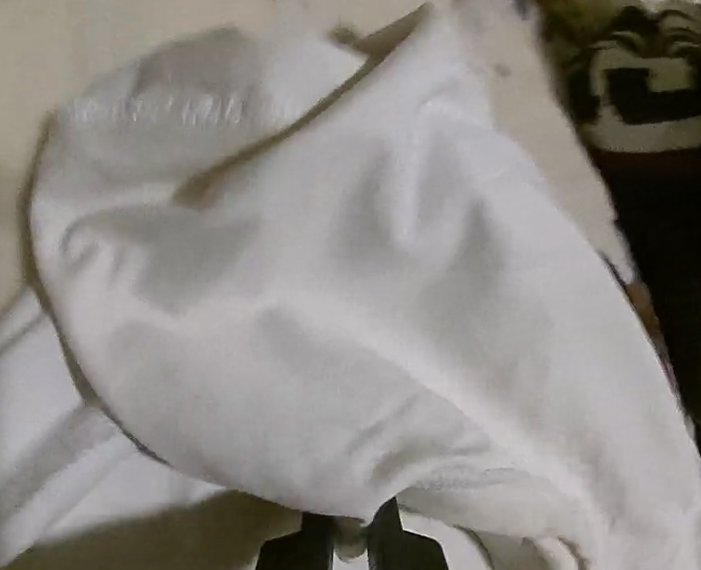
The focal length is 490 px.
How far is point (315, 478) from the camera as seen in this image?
0.100 metres

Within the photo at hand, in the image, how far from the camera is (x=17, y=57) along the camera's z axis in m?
0.094

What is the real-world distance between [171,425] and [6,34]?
11.2 cm

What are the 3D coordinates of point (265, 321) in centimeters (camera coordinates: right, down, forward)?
(-1.8, 0.8, 10.2)

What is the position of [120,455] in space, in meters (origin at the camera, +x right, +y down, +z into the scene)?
(-0.051, 0.036, 0.093)

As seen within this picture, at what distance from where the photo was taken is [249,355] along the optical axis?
0.100 metres

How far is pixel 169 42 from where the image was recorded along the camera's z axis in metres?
0.118

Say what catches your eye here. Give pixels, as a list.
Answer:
- white garment (342, 272)

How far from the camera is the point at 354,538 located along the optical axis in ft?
0.331

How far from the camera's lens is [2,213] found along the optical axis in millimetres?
91

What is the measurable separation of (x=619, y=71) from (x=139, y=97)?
22.0 centimetres

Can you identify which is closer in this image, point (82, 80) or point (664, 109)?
point (82, 80)

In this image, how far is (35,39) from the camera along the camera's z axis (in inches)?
3.83

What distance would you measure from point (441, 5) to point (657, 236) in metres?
0.166

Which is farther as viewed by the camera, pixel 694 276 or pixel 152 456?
pixel 694 276

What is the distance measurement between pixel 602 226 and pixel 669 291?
2.61 inches

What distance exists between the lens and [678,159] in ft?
0.675
